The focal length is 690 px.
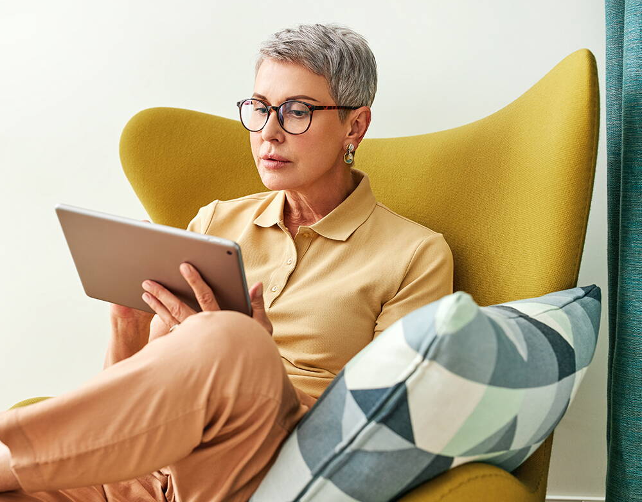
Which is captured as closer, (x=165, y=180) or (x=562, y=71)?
(x=562, y=71)

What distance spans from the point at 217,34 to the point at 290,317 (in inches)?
40.4

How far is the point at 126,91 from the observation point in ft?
6.74

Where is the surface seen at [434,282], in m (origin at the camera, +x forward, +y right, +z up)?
(1.35, 0.22, -0.06)

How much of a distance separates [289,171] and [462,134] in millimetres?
418

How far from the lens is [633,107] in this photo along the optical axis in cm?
119

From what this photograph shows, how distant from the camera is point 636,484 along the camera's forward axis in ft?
3.96

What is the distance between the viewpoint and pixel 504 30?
72.5 inches

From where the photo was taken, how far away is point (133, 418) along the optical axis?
0.85 m

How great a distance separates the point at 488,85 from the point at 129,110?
1055 mm

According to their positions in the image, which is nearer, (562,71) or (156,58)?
(562,71)

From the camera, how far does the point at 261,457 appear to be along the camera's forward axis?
3.04 ft

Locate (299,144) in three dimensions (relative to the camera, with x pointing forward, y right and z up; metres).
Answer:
(1.42, -0.05, 0.22)

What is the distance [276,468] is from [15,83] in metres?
1.67

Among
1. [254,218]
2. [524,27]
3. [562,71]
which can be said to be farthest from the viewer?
[524,27]

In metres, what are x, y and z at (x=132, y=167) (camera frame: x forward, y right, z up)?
(1.70, -0.47, 0.21)

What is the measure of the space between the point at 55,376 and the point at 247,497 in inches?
56.5

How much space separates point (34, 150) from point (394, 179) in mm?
1151

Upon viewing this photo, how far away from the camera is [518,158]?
1.37 metres

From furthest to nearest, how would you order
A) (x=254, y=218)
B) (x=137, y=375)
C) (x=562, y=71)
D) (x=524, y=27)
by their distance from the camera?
(x=524, y=27)
(x=254, y=218)
(x=562, y=71)
(x=137, y=375)

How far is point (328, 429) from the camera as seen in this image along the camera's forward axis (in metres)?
0.86

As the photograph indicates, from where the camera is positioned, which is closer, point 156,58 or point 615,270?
point 615,270

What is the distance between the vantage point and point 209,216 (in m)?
1.56
